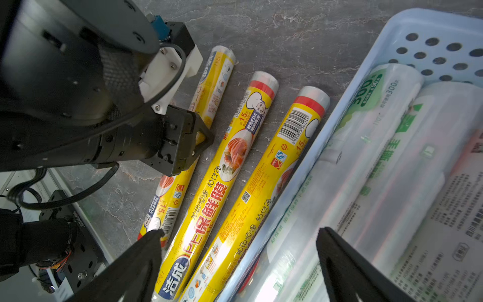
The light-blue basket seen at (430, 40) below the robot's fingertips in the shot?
No.
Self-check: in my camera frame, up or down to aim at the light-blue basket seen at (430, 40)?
up
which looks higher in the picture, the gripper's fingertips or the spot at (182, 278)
The gripper's fingertips.
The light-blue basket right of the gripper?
Yes.
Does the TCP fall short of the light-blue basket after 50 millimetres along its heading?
Yes.
